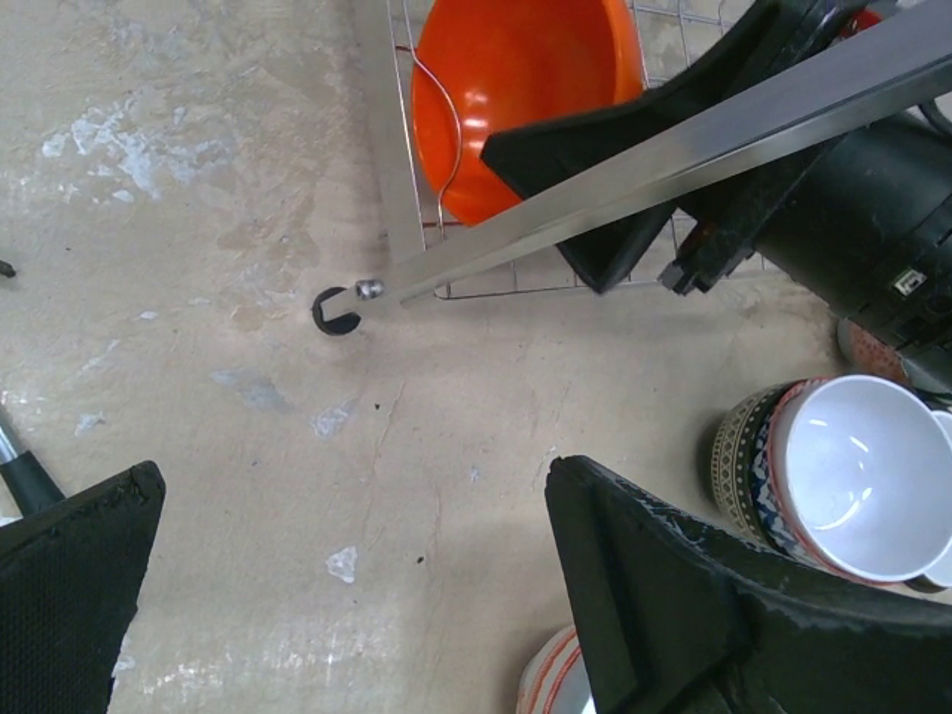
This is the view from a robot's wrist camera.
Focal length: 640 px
Figure out whether the orange bowl at [531, 60] lies left or right of the hand. Answer in JSON. -> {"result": "right"}
Measured only along the gripper's pointing direction, how far away from the fingertips is the plain white bowl at [869, 479]? Give it in metres. Answer in JSON. -> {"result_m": 0.124}
side-to-side offset of the plain white bowl at [869, 479] from fingertips
Give it in metres. Answer in JSON. Positive means right. -> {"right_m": 0.291}
In the direction the fingers point, how far is the orange bowl at [531, 60] ahead of the jaws? Give it in metres. Answer in JSON. -> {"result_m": 0.197}
